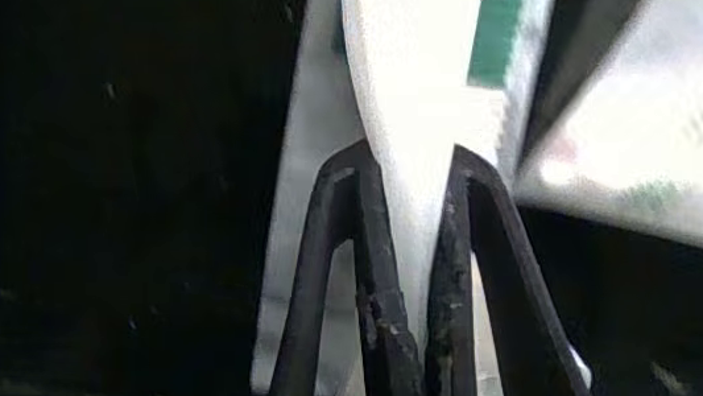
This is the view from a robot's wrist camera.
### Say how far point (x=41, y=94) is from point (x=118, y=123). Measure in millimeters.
14 mm

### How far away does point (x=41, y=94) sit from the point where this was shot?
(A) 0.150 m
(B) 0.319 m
(A)

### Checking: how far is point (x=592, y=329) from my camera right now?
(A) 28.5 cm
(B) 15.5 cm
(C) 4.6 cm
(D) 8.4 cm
(B)

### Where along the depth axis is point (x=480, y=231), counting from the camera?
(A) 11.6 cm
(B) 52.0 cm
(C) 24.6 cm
(A)

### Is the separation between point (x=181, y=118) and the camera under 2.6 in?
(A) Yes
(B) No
(B)

